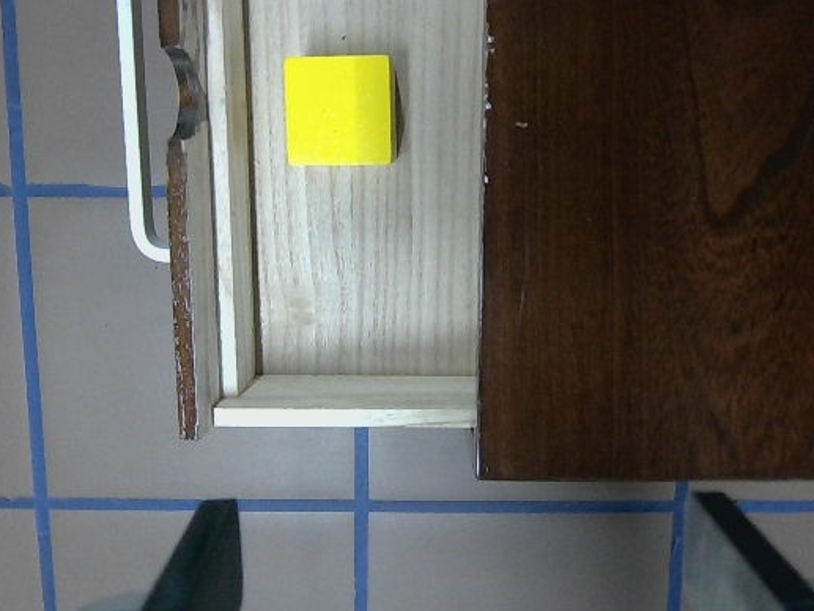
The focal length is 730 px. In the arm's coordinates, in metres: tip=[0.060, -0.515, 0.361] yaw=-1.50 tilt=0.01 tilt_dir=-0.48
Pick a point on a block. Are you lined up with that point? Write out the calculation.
Block: at (339, 96)
Spot straight below the gripper: (424, 309)
Offset right in the image ≈ -0.038 m
Offset up in the image ≈ 0.111 m
Image right, in the arm's axes = (cos(yaw), sin(yaw)) = (cos(-1.50), sin(-1.50)) = (0.071, -0.997)
Image up, in the arm's axes = (-sin(yaw), cos(yaw)) = (0.997, 0.071)
Move = offset right × image right + offset up × image up = -0.038 × (0.071, -0.997) + 0.111 × (0.997, 0.071) = (0.108, 0.046) m
New position = tip + move = (0.060, -0.515) + (0.108, 0.046) = (0.168, -0.469) m
Length of the move = √(0.108² + 0.046²) = 0.117 m
Lined up (within 0.02 m)? 0.117 ≥ 0.02, so no
